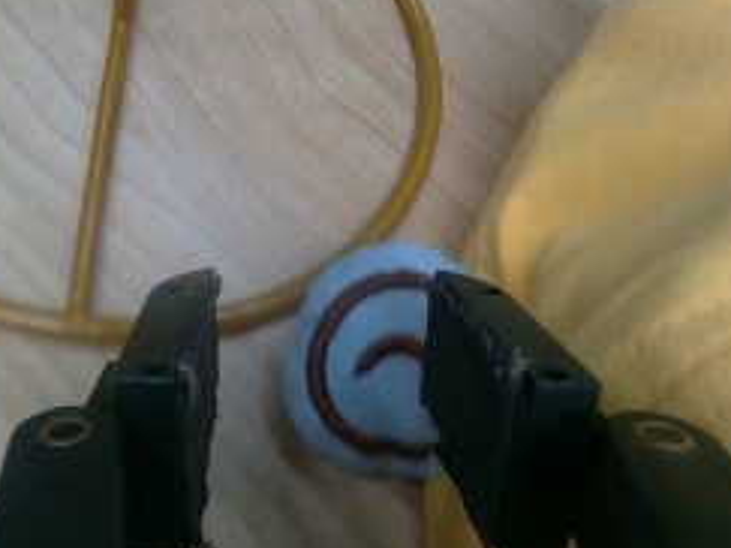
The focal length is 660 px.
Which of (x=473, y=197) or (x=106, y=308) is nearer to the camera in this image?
(x=106, y=308)

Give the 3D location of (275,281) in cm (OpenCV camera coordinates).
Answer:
(-2.0, 0.2, 14.0)

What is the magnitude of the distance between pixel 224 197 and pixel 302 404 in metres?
0.05

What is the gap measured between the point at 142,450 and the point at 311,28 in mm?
133

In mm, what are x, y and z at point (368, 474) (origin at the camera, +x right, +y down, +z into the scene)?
(0, 40, 131)

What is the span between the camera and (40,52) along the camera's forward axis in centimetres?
14.2

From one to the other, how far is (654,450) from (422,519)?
71 mm

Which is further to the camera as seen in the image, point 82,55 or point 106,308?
point 82,55

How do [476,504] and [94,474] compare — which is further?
[476,504]

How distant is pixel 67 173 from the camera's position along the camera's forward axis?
0.435 ft

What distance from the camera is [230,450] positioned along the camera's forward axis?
0.12 metres

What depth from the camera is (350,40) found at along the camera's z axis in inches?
6.90

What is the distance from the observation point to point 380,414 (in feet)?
0.39

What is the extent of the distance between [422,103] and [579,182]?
5.4cm

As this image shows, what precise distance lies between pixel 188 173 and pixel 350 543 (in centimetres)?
8.5

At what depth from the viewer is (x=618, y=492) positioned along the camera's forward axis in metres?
0.07

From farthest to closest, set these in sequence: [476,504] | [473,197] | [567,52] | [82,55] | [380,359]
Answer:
[567,52] > [473,197] > [82,55] > [380,359] > [476,504]

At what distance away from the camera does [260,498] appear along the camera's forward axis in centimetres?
12.1

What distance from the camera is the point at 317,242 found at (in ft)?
0.48

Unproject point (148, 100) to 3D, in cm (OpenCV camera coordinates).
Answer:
(-5.0, -4.0, 14.7)

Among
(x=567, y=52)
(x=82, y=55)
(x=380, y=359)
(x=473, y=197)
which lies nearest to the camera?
(x=380, y=359)

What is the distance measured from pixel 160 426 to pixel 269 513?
0.06 m

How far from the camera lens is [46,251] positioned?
0.12m
